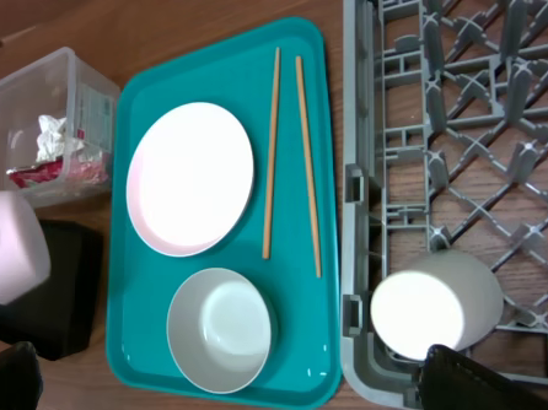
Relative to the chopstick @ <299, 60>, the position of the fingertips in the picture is lower.
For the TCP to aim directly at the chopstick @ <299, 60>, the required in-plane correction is 0.075 m to the right and 0.048 m up.
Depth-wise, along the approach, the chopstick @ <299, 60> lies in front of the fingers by 0.400 m.
